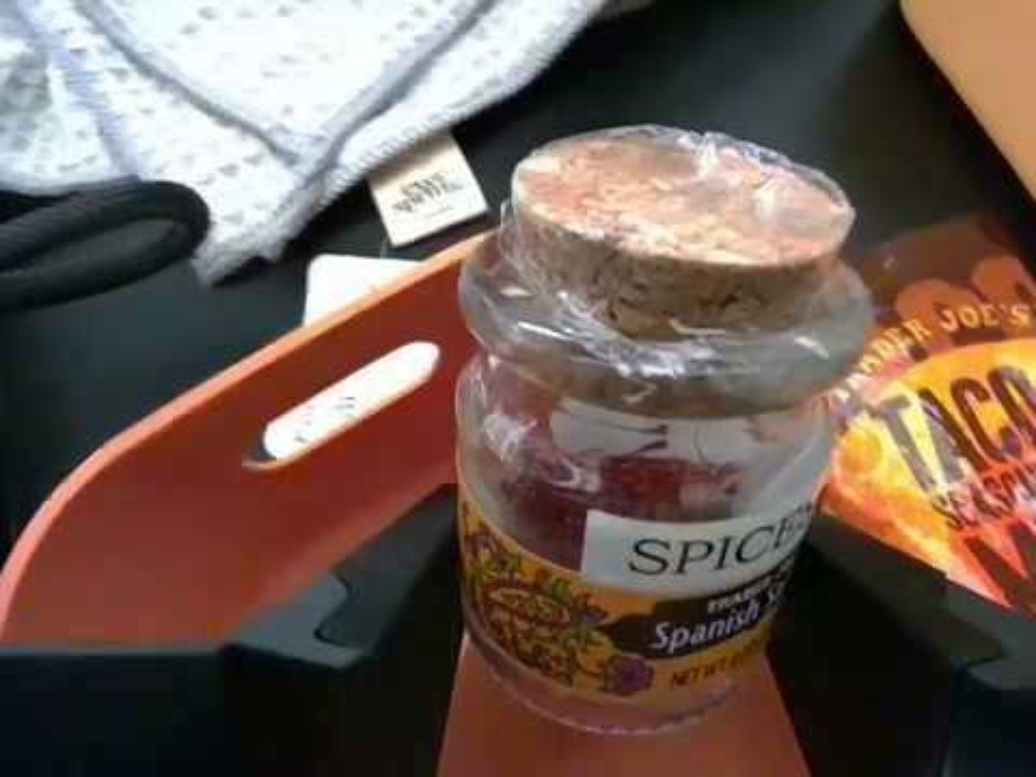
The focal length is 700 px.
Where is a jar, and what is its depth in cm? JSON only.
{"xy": [670, 311], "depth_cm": 6.2}
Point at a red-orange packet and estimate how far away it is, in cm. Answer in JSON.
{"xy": [1000, 471], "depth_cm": 13.4}
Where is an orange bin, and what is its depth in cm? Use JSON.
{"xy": [184, 532], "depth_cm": 11.5}
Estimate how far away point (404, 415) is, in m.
0.13
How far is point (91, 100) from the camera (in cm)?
17.8
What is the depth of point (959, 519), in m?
0.13
